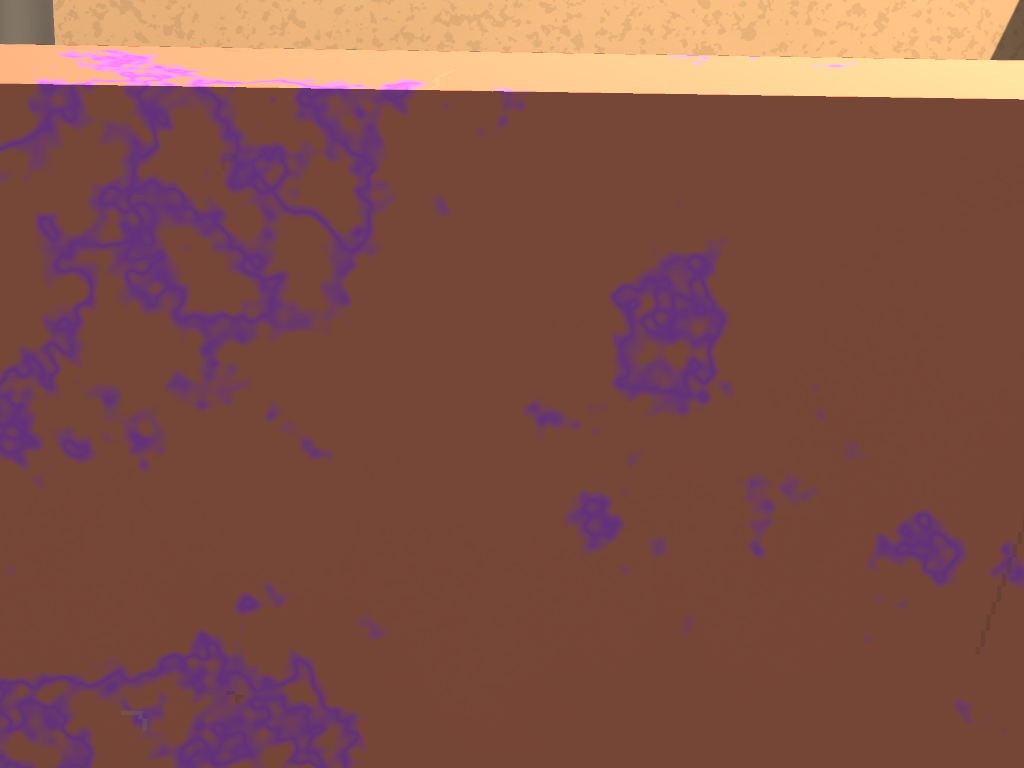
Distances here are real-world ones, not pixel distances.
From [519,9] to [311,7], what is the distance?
7.0 centimetres

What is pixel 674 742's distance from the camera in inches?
17.33

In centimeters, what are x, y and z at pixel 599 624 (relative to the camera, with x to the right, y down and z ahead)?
(1.0, 2.7, 43.6)

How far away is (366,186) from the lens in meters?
0.42

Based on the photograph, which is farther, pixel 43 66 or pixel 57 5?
pixel 57 5

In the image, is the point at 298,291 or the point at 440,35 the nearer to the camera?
the point at 298,291

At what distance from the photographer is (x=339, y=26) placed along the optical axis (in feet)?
4.35

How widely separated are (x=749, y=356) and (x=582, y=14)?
90.3cm

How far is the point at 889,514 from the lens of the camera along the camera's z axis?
43.4 centimetres

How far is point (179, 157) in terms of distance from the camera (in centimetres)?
41.8

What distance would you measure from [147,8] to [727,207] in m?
0.92

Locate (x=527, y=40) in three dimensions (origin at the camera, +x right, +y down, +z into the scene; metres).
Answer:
(0.005, -0.115, 1.326)

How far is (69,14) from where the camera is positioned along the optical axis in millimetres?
1328

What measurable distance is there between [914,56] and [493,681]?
908 mm

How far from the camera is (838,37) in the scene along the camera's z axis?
132.2 cm

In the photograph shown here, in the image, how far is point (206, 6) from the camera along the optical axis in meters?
1.33

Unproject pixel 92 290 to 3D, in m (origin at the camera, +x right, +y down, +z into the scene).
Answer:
(-0.045, -0.010, 0.422)

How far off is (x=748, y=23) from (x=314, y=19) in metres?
0.15

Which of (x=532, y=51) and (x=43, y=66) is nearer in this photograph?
(x=43, y=66)

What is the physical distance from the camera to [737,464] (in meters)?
0.43
